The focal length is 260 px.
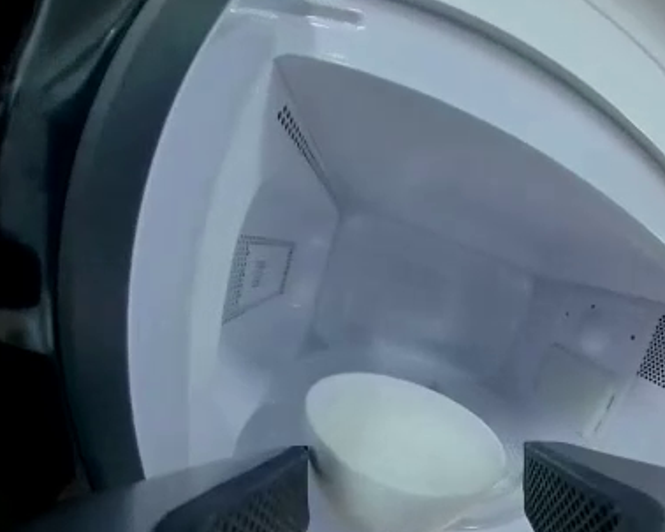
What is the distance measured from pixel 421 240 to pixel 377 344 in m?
0.142

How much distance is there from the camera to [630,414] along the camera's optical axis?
10.2cm

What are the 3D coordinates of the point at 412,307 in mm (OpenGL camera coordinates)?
(99, -51, -321)

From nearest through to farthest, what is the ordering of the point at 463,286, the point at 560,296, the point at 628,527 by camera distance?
the point at 628,527 < the point at 560,296 < the point at 463,286

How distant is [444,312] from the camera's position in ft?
1.030

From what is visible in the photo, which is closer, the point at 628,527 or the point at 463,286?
the point at 628,527

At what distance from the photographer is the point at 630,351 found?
12.3 centimetres

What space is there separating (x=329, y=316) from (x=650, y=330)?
339 millimetres

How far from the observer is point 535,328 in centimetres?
25.9

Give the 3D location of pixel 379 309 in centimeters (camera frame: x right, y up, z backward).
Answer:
(5.7, -5.3, -32.8)

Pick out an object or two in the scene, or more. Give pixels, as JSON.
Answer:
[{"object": "white bowl", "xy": [405, 458]}]

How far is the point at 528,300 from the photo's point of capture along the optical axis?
0.285 m

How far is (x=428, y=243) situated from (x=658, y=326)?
10.26 inches

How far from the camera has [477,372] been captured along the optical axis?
0.983ft

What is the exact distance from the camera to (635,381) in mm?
109

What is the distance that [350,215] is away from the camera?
0.329 m

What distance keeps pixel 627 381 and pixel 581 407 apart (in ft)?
0.182
